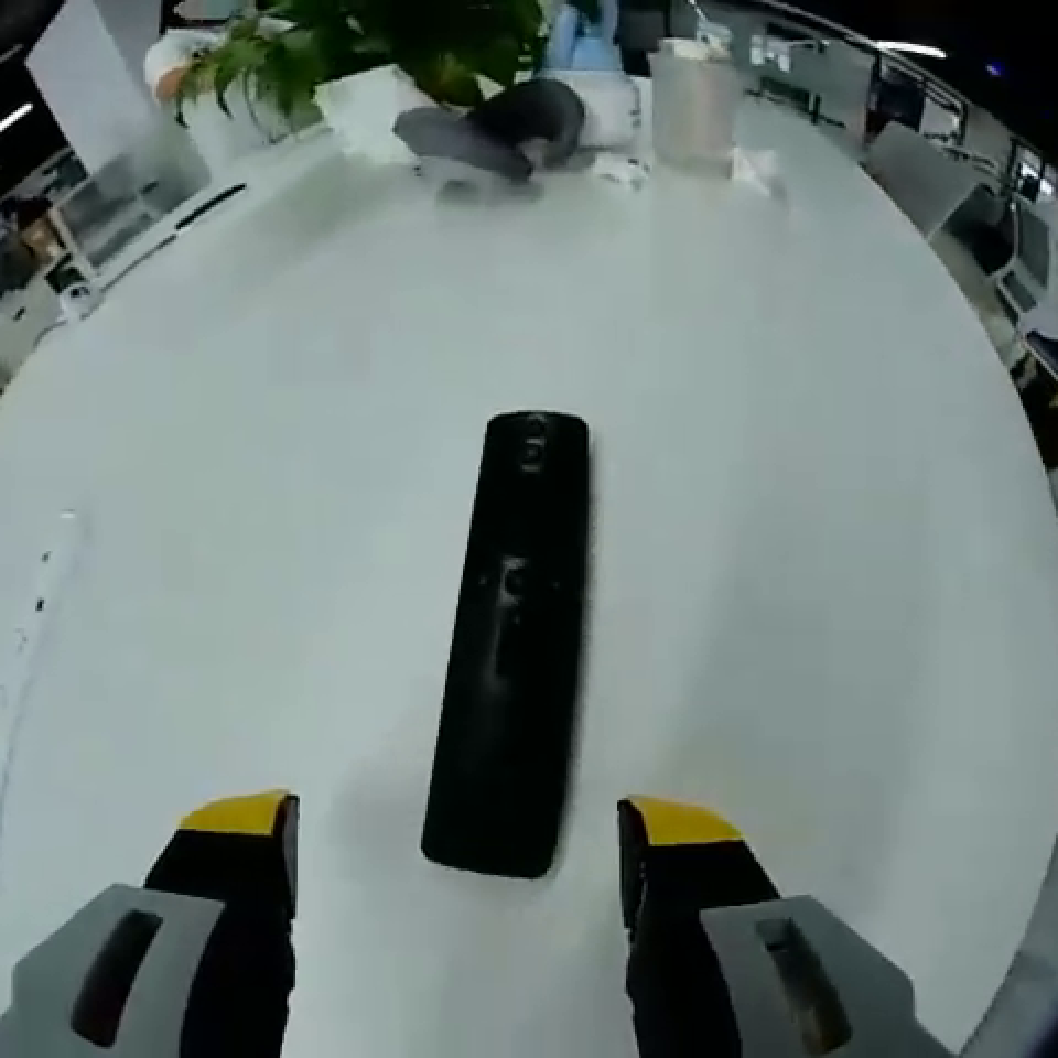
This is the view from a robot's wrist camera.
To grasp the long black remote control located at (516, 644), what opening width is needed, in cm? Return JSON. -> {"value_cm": 3.7}
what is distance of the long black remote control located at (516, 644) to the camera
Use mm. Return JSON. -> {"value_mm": 131}
